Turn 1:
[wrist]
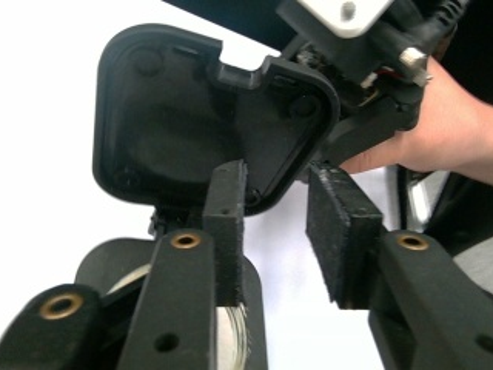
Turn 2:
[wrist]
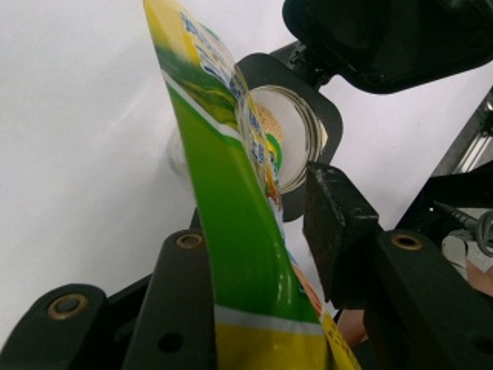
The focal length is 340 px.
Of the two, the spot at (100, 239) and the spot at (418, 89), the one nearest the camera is the spot at (100, 239).
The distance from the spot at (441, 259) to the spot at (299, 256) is 22 cm.
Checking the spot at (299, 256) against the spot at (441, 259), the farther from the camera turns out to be the spot at (299, 256).
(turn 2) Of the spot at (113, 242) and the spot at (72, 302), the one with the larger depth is the spot at (113, 242).
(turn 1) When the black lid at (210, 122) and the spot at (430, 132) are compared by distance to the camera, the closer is the black lid at (210, 122).
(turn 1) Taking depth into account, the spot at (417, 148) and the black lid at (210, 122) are 13 cm apart.
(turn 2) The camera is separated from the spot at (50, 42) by 20 cm.
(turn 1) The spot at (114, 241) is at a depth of 13 cm.
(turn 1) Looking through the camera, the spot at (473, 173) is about 23 cm away.
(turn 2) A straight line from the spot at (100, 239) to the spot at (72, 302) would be 18 cm long.
